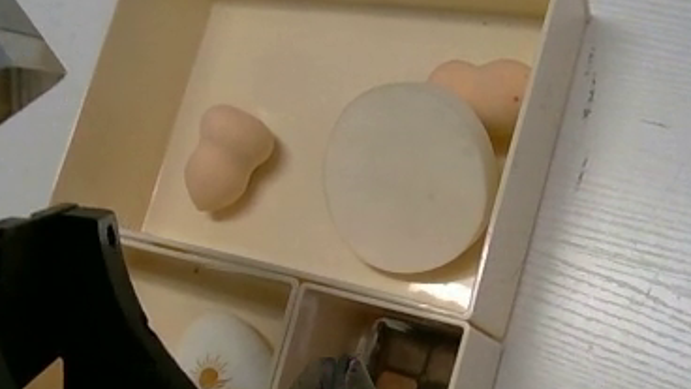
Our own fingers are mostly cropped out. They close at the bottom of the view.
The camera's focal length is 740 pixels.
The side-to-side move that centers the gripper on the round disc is 1 in to the right.
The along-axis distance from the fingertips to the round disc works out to 7 in.
